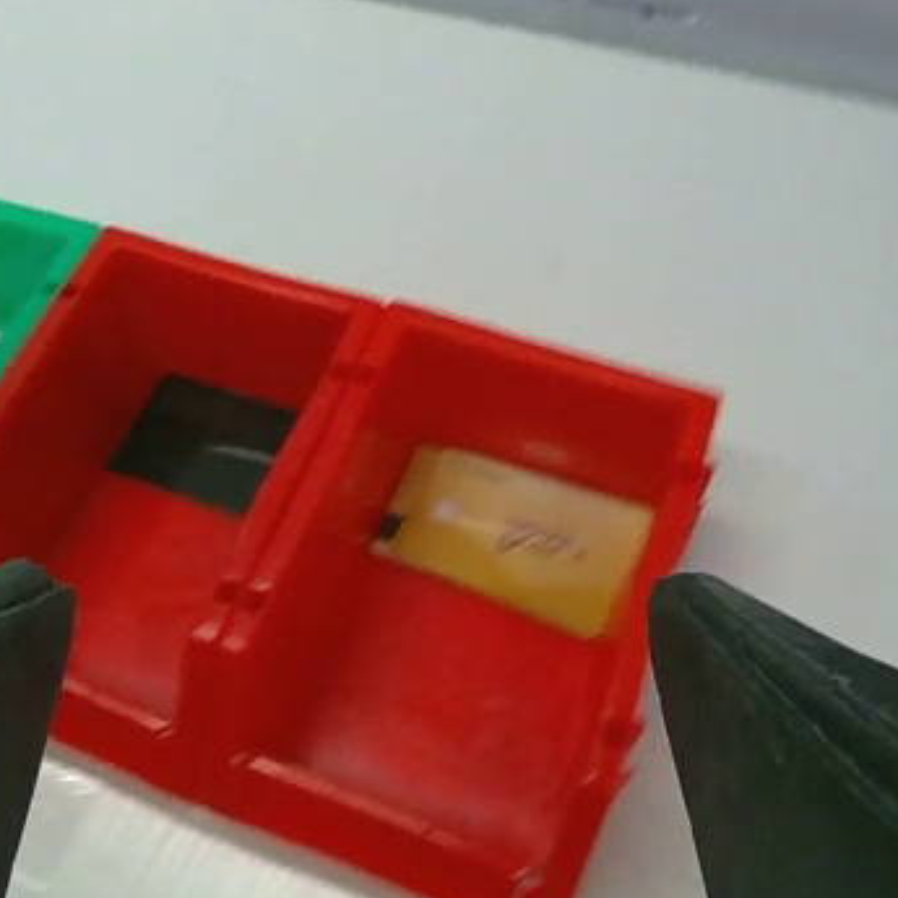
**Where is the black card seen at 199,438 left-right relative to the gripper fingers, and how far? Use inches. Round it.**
Left: 3 inches.

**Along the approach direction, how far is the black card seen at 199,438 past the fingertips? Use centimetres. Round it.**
20 centimetres.

